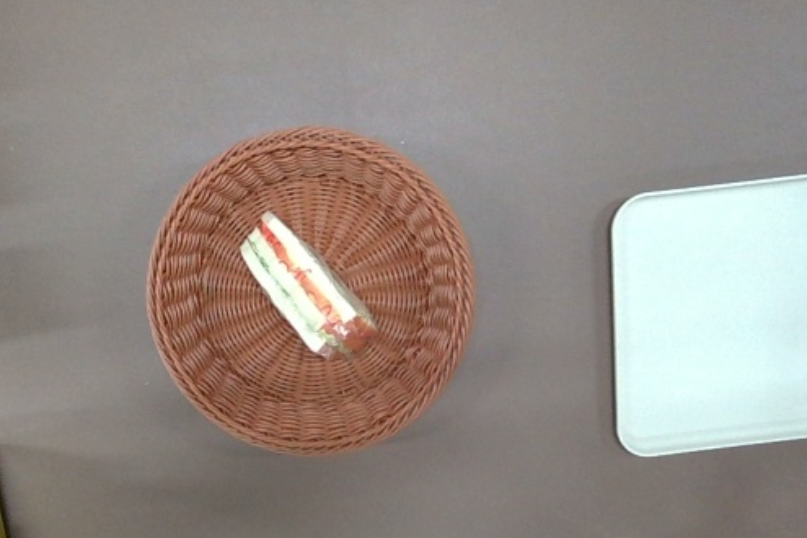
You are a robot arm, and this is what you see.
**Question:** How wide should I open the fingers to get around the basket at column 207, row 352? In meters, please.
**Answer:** 0.292

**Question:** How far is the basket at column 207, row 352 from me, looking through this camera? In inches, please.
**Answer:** 24.1

